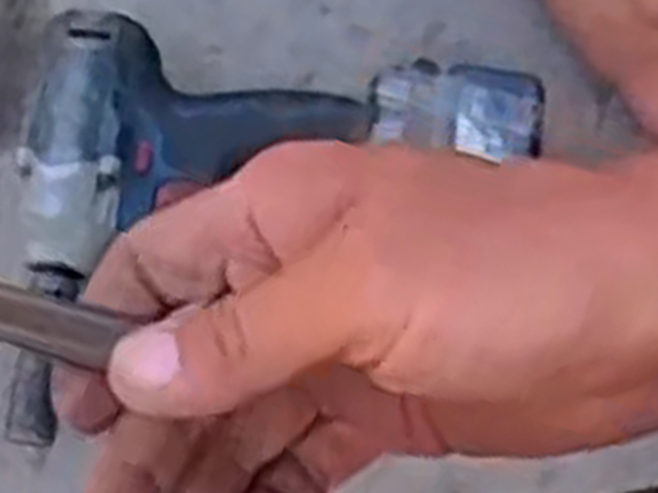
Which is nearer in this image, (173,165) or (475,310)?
(475,310)

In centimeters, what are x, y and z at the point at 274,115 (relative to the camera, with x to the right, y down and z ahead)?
(-2.5, -6.1, 66.8)

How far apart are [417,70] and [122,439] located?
36.9 cm

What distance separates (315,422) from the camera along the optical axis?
361 millimetres

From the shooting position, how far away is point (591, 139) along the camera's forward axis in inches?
29.78

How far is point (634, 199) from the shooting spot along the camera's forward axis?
295mm

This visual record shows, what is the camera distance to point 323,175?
317 mm

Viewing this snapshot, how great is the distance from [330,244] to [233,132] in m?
0.37

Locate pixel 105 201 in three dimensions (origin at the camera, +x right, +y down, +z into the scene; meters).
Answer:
(-0.103, -0.021, 0.658)

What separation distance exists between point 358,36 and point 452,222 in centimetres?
47.6

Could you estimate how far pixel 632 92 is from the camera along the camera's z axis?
2.390ft

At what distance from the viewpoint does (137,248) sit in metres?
0.34

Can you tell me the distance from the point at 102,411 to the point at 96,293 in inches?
1.26

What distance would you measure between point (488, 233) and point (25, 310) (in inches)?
4.56

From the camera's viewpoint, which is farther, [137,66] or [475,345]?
[137,66]

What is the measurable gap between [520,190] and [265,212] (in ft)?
0.19

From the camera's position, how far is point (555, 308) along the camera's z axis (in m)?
0.29

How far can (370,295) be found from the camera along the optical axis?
29.4 centimetres

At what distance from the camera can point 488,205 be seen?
0.966ft

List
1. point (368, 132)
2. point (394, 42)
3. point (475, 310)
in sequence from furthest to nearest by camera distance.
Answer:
point (394, 42) > point (368, 132) > point (475, 310)

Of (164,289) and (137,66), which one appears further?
(137,66)

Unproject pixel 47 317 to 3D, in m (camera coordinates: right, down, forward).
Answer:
(-0.066, 0.017, 0.337)

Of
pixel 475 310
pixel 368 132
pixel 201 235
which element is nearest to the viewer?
pixel 475 310
